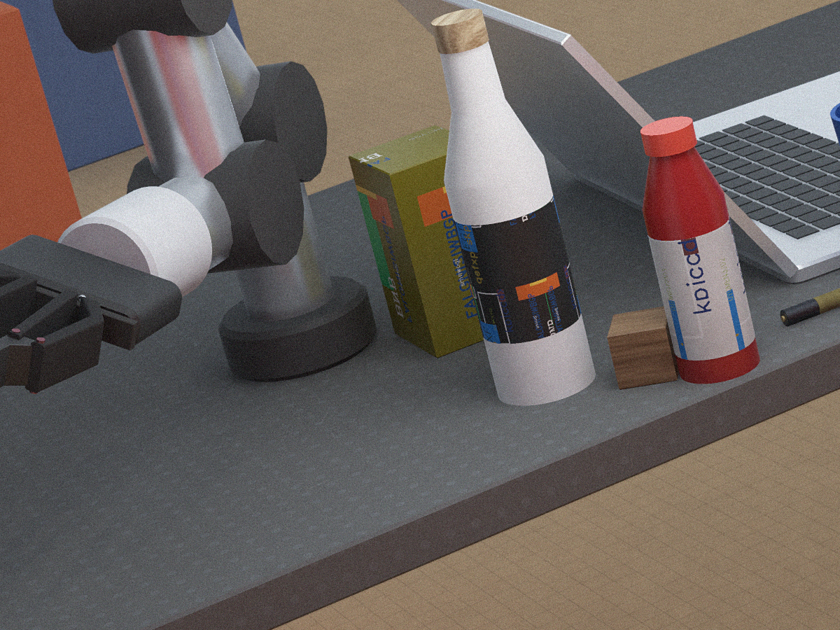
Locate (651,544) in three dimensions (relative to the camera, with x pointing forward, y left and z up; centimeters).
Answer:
(295.5, -25.5, -25.2)

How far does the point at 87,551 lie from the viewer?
5.038 feet

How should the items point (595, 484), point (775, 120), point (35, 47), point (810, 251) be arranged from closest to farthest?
point (595, 484) → point (810, 251) → point (775, 120) → point (35, 47)

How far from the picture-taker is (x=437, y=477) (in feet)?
4.963

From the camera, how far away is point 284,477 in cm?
156.9

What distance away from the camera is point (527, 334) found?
1.564 metres

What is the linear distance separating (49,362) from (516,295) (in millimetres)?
295

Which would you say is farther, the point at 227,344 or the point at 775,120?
the point at 775,120

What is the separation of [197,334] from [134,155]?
3.304 m

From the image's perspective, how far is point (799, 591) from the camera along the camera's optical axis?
2764mm

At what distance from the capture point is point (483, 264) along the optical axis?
5.104ft

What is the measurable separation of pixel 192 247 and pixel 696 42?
3437 mm

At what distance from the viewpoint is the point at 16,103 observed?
278.2 cm

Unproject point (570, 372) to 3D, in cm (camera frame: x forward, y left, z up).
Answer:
(157.7, -8.8, -3.4)

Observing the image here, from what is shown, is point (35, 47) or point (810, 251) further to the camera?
point (35, 47)

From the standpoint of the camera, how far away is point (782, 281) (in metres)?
1.674

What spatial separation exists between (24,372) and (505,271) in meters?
0.302
